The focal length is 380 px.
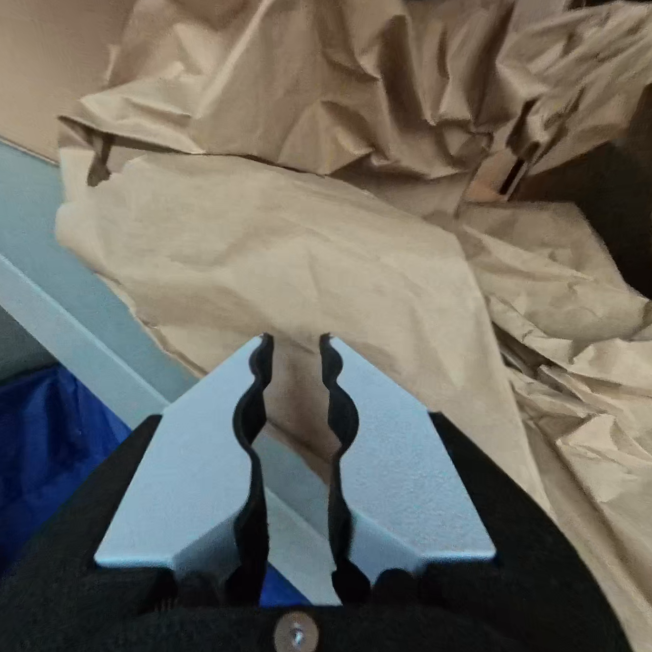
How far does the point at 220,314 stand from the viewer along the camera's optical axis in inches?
6.07

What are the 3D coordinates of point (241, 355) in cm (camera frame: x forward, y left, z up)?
(11.6, 2.6, -1.0)

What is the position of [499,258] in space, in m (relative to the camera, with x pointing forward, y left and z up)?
(0.289, -0.121, 0.044)

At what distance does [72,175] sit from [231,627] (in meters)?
0.19

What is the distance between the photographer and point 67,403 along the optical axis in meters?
0.86

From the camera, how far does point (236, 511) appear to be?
6.6 cm

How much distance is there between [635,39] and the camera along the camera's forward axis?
0.20m

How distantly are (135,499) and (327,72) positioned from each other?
18.8 cm

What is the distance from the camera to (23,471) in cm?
84.1

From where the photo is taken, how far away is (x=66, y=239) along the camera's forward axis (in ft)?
0.55

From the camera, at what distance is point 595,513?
0.20 m

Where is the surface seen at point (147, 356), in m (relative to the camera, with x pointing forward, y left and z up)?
(0.248, 0.121, -0.022)

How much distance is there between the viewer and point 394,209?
0.543ft

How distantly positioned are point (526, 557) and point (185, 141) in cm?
17.6

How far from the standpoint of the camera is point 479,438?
0.440 ft
